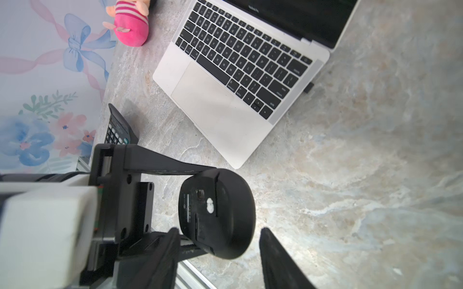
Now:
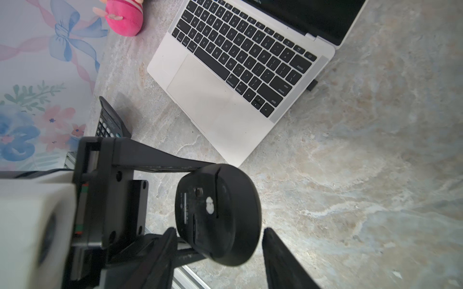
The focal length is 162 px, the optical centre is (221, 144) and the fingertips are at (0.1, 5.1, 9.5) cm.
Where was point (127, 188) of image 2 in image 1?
[135, 189]
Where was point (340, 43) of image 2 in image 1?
[334, 46]
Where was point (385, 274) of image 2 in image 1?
[385, 271]
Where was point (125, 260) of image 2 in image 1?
[135, 253]
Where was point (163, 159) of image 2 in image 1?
[169, 164]
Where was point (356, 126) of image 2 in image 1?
[352, 125]
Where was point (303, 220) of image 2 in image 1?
[303, 218]
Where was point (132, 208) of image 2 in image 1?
[138, 206]
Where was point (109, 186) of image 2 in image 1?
[121, 188]
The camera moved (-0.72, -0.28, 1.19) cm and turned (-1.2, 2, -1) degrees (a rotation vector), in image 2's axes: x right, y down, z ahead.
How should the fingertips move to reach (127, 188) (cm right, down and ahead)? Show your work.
In image 1: (135, 189)
Lens distortion: small
Without the rotation = (135, 189) rotated by (1.2, -2, 1) degrees = (127, 185)
Disparity in y = 185 - 188 = -3 px, too small to triangulate
Depth: about 14.1 cm
Right of the camera: about -8.1 cm
Down from the camera: about 3.5 cm
Offset = (right, down, depth) - fingertips = (-8.1, 3.5, 14.1) - (0.1, 5.1, 9.5) = (-8.2, -1.6, 4.6) cm
Between the fingers? no
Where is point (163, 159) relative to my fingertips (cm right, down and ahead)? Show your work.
In image 1: (169, 164)
Lens distortion: small
Without the rotation = (169, 164) rotated by (1.2, -2, 1) degrees = (163, 160)
Disparity in y = 160 - 159 = 1 px, too small to triangulate
Depth: about 12.7 cm
Right of the camera = (x - centre x) * depth / focal length = (163 - 221) * 12.7 / 162 = -4.5 cm
Down from the camera = (y - centre y) * depth / focal length = (159 - 144) * 12.7 / 162 = 1.2 cm
Offset = (right, down, depth) - fingertips = (-4.5, 1.2, 12.7) - (0.1, 5.1, 9.5) = (-4.6, -3.9, 3.2) cm
Between the fingers? no
